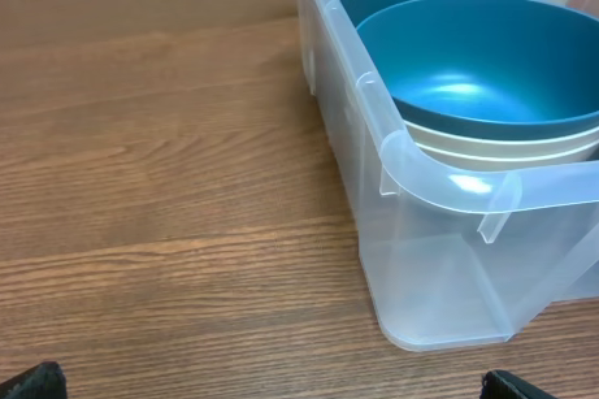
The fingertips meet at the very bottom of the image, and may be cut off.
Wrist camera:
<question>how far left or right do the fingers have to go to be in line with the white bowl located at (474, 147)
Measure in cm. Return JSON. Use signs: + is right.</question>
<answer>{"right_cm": 10.6}</answer>
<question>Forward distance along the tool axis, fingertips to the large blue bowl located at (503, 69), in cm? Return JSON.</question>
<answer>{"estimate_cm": 27.7}</answer>
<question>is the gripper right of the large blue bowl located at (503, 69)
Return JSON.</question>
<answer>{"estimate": false}</answer>
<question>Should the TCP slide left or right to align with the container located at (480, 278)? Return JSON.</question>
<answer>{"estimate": "right"}</answer>
